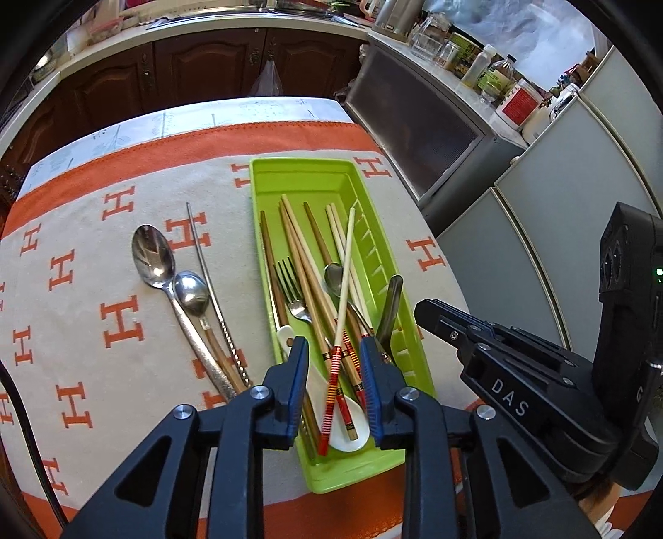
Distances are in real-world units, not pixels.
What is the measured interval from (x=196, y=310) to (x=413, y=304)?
0.219m

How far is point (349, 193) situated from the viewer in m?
0.282

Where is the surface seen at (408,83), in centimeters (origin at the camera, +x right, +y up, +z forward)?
(23.4, 58.6, 56.1)

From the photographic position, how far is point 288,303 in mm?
227

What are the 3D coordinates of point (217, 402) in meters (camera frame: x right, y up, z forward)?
(-0.093, -0.100, 0.180)

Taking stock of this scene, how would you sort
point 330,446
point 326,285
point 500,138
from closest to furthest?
point 330,446 < point 326,285 < point 500,138

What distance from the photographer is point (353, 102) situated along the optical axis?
2.628 ft

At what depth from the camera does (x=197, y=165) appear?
26.6 centimetres

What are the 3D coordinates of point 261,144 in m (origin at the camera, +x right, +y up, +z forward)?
(-0.094, 0.189, 0.307)

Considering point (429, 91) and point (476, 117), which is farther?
point (429, 91)

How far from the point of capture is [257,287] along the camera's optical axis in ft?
0.753

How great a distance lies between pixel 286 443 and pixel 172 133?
419mm

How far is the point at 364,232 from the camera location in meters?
0.261

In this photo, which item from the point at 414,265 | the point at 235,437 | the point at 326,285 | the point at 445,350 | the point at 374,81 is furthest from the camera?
the point at 374,81

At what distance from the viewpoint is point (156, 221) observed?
224mm

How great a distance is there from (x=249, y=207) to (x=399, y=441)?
0.261m

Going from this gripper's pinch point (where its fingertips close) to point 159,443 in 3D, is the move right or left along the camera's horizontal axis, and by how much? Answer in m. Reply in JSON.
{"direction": "left", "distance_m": 0.049}

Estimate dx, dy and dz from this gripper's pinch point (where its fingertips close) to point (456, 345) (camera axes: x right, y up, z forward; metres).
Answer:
(0.077, -0.004, 0.008)

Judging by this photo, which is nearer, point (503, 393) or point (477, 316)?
point (503, 393)

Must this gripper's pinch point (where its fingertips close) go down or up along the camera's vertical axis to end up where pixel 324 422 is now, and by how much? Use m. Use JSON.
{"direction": "down", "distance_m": 0.070}

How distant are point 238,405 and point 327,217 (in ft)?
0.780

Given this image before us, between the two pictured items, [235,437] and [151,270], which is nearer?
[235,437]

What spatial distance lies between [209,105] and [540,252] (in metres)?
0.712

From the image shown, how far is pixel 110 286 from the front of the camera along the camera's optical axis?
183mm

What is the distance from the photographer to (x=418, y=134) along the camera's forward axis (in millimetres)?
610

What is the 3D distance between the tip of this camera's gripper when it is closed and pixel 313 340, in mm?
94

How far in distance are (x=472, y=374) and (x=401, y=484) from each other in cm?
17.4
